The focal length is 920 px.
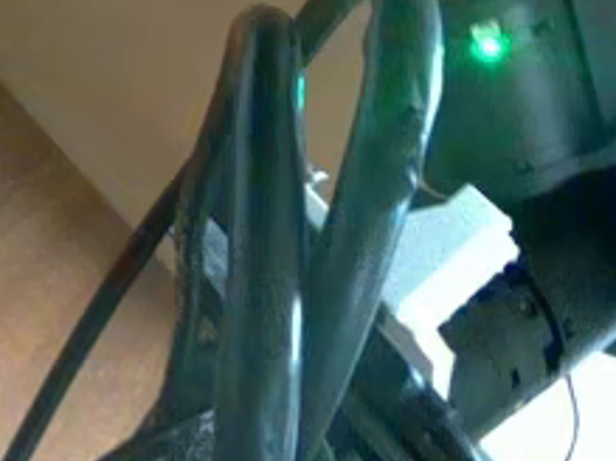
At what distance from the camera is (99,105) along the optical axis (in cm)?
89.0

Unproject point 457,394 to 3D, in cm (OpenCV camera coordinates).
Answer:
(4.0, 4.4, 25.3)

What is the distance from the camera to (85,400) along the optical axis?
28.22 inches

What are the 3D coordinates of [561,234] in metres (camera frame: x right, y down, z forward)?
(0.073, 0.001, 0.271)

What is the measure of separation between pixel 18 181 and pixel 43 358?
19.0 cm

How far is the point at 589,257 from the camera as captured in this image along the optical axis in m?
0.272

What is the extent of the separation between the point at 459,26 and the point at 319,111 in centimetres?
62.6

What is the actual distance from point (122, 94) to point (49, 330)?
26.3cm

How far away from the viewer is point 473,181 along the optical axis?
0.260 meters

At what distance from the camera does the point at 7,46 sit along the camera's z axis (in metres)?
0.881

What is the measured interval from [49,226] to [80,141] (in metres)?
0.124

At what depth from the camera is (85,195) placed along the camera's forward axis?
0.895 meters

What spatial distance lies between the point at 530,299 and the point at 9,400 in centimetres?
48.4

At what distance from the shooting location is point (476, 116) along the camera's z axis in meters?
0.252

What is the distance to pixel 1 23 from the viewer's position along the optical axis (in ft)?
2.866

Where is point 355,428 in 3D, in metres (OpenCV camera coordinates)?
(0.011, 0.047, 0.224)

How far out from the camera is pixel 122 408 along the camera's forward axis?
0.747 m
